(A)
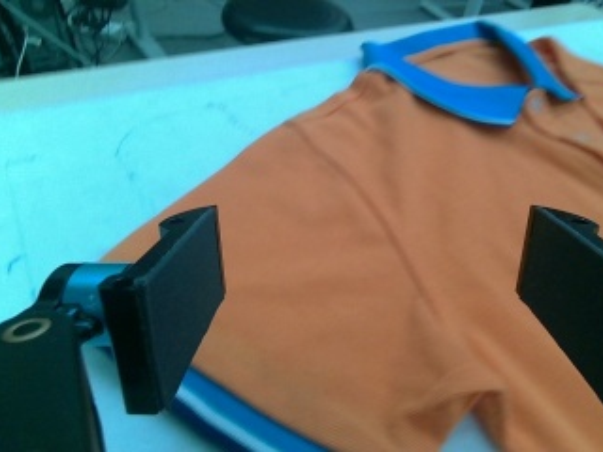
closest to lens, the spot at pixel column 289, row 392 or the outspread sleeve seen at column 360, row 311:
The spot at pixel column 289, row 392
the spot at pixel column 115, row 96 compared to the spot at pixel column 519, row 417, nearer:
The spot at pixel column 519, row 417
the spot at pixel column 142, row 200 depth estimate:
21.6 centimetres
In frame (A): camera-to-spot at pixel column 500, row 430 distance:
15.0 centimetres
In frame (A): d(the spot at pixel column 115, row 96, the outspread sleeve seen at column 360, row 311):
21.2 centimetres
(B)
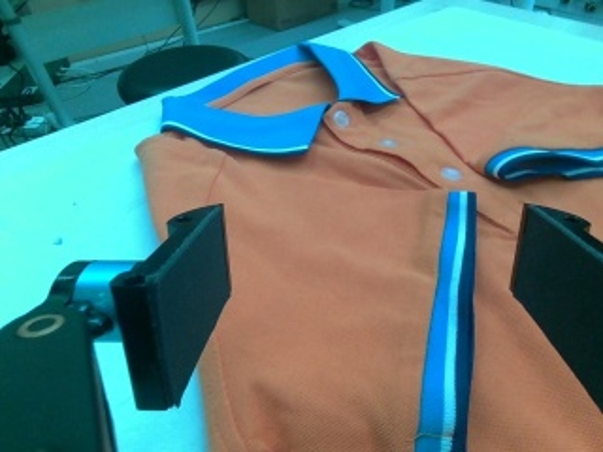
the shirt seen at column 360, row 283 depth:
20.0 centimetres
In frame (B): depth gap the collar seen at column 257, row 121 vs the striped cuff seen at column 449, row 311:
13.1 centimetres
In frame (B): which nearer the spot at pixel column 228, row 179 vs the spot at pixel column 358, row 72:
The spot at pixel column 228, row 179
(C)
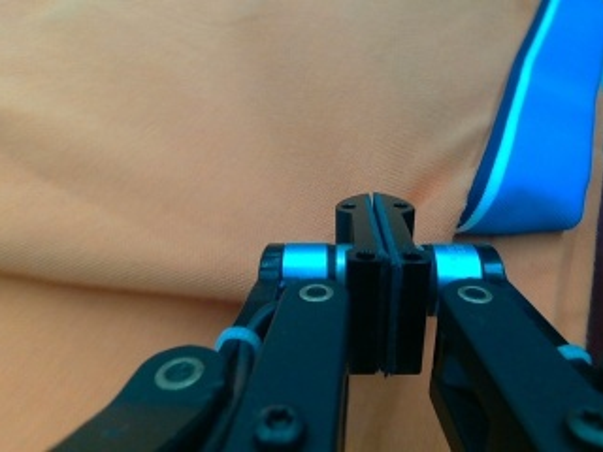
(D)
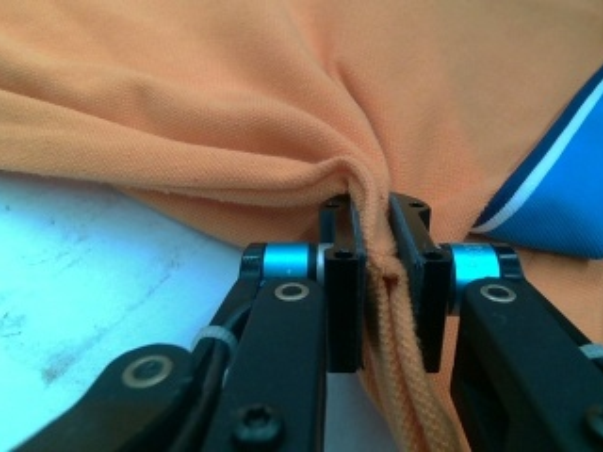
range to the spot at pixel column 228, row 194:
10.6 centimetres
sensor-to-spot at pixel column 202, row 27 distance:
17.3 centimetres
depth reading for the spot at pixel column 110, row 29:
16.8 centimetres
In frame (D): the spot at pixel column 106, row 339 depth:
10.8 centimetres
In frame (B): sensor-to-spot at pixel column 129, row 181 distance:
27.8 centimetres
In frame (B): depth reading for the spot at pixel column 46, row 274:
22.4 centimetres
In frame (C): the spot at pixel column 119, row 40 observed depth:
22.2 centimetres
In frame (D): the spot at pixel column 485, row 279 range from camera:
7.8 centimetres
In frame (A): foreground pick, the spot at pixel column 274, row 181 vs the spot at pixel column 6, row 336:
The spot at pixel column 6, row 336
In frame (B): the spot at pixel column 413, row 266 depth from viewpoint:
20.2 centimetres
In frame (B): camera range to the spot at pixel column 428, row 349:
16.3 centimetres
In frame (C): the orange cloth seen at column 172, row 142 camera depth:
17.9 centimetres
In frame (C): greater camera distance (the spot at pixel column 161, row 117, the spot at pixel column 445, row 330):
The spot at pixel column 161, row 117
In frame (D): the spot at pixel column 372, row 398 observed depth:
8.8 centimetres
